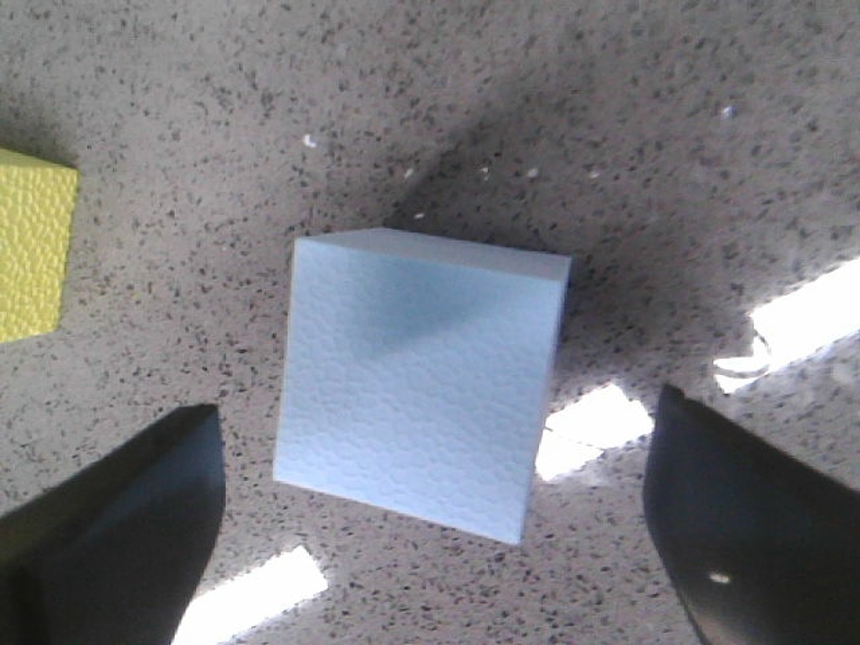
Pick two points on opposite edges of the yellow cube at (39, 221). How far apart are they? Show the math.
Physical size: about 6.1 cm
Endpoints: (39, 159), (39, 333)
Size in the image = 333 - 159 = 174 px
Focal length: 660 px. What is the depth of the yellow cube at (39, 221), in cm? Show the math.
Depth = focal length * physical size / size in the image = 660 * 6.1 / 174 = 23.1 cm
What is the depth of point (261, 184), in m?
0.215
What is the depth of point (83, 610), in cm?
7.0
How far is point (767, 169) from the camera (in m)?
0.177
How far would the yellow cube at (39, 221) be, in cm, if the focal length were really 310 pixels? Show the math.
Depth = focal length * physical size / size in the image = 310 * 6.1 / 174 = 10.9 cm
